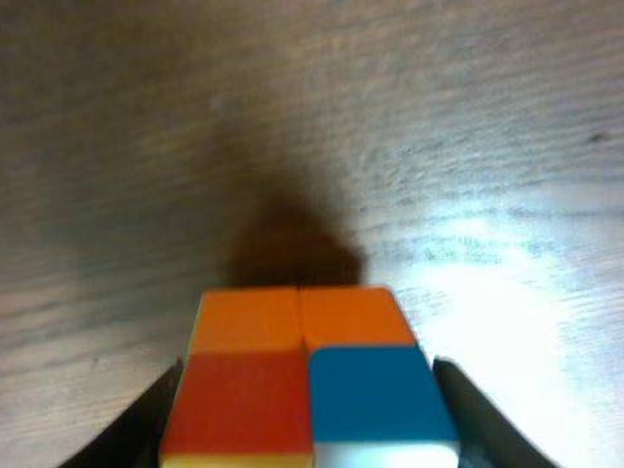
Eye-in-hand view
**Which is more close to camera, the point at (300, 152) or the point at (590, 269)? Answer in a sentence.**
I'd say the point at (300, 152).

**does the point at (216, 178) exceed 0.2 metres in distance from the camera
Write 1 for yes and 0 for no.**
0

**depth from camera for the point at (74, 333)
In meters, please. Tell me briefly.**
Maybe 0.121 metres.

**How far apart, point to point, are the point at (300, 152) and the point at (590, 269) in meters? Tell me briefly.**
Straight line: 0.094 metres.

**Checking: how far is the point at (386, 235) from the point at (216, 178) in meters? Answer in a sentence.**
I get 0.048 metres.

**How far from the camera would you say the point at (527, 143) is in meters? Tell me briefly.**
Looks like 0.108 metres.

